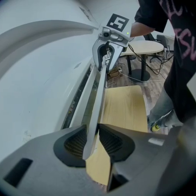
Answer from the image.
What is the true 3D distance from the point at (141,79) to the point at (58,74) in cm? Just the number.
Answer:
157.9
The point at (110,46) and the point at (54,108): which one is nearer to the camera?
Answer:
point at (54,108)
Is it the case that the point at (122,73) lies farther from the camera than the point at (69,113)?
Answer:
Yes
